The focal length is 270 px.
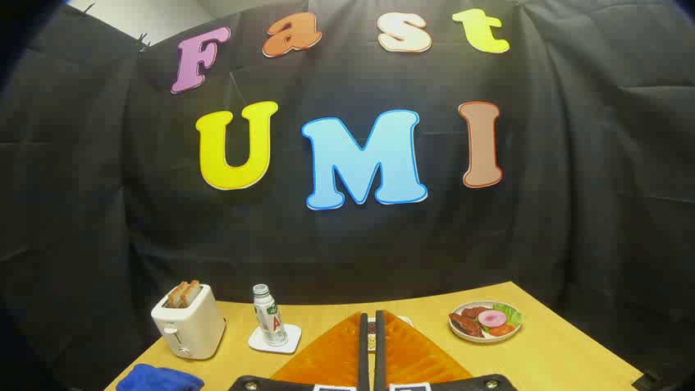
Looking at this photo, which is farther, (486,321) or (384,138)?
(384,138)

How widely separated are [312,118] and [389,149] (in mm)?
257

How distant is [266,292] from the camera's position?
0.58 m

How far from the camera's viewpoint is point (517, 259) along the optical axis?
81.5cm

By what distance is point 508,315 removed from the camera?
57.2cm

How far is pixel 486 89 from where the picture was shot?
2.493 ft

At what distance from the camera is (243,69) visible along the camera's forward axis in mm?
770

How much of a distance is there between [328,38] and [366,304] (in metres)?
1.03

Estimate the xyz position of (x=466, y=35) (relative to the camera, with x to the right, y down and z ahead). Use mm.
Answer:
(408, -677, 742)

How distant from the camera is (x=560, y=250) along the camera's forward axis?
2.275 ft

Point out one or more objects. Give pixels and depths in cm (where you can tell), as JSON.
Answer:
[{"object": "wooden table", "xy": [564, 370], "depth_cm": 29.6}, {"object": "white toaster", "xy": [188, 322], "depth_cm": 45.4}, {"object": "small bottle", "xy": [267, 316], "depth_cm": 56.5}, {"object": "folded blue cloth", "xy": [161, 390]}]

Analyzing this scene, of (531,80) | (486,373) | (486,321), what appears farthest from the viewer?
(531,80)

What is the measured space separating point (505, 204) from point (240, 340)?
971mm

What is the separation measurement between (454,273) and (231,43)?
1229mm

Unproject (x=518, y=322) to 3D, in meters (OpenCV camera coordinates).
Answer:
(0.439, 0.380, 0.524)

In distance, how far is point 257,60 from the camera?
0.77m

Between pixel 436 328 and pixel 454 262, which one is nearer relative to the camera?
pixel 436 328

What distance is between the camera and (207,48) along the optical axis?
76.4cm
